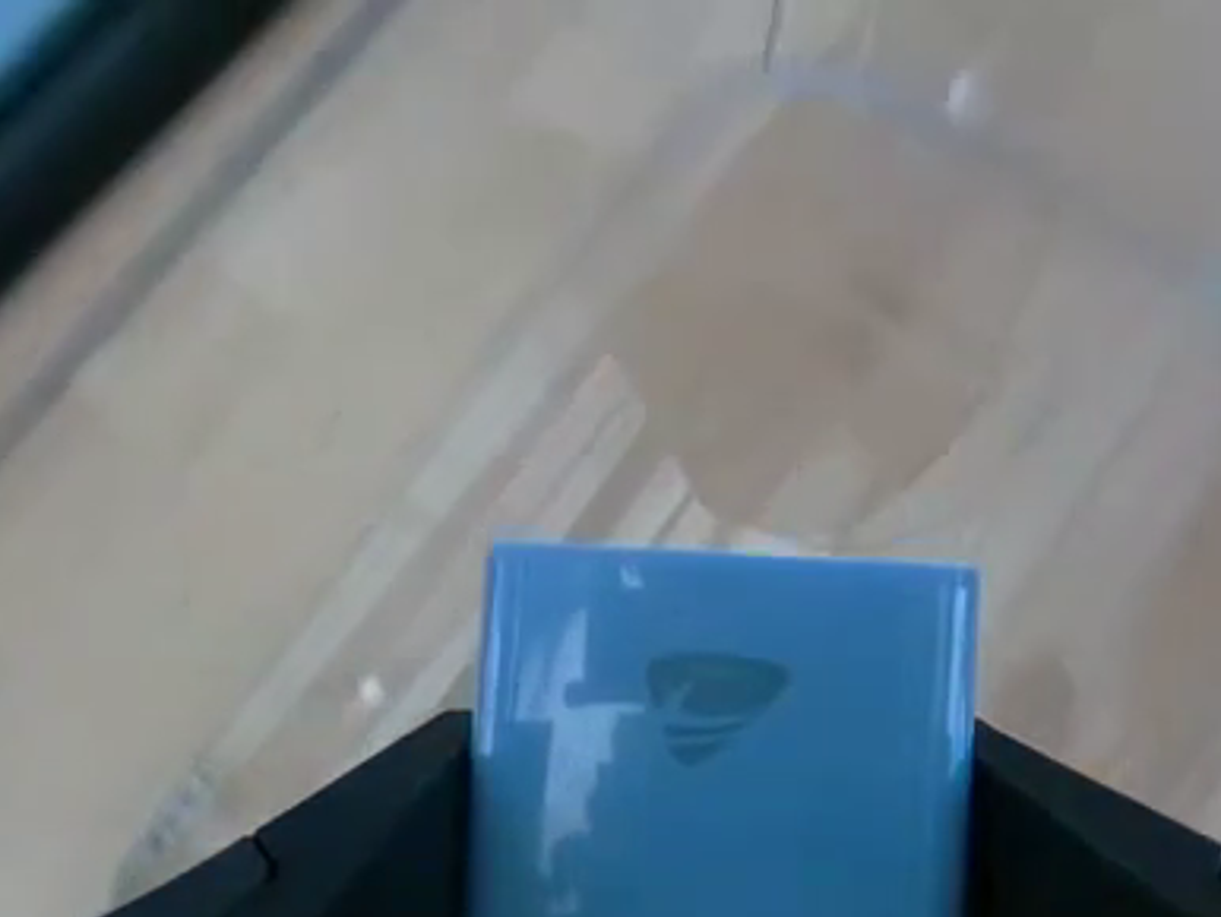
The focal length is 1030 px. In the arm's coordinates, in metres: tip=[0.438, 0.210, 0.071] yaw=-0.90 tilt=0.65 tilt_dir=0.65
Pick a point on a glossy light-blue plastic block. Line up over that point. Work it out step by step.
Glossy light-blue plastic block: pixel (722, 826)
Spot straight below the gripper: (698, 757)
Offset right in the picture ≈ 0.000 m
Offset up in the picture ≈ -0.009 m
Picture right, in the arm's axes = (cos(yaw), sin(yaw)) = (cos(-0.90), sin(-0.90)) = (0.622, -0.783)
Picture up, in the arm's axes = (-sin(yaw), cos(yaw)) = (0.783, 0.622)
Move = offset right × picture right + offset up × picture up = 0.000 × (0.622, -0.783) + (-0.009) × (0.783, 0.622) = (-0.007, -0.006) m
New position = tip + move = (0.438, 0.210) + (-0.007, -0.006) = (0.431, 0.204) m
Distance to move = √((-0.007)² + (-0.006)²) = 0.009 m
Lined up already (within 0.02 m)? 0.009 < 0.02, so yes
